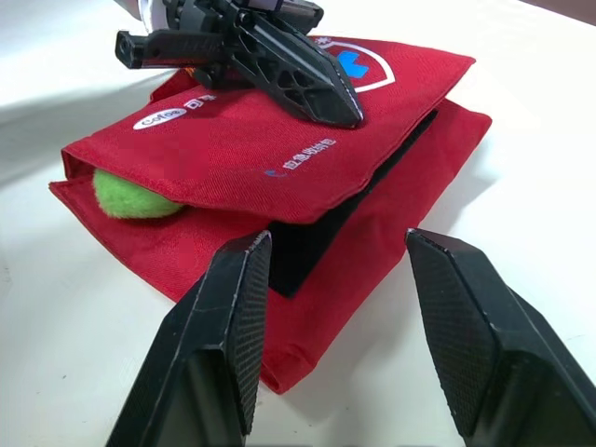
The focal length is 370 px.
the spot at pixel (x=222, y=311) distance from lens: 6.4 centimeters
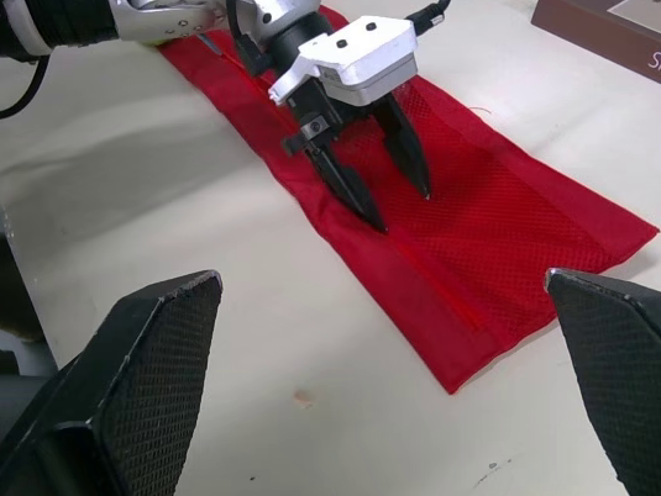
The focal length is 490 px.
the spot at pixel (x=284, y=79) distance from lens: 28.4 centimeters
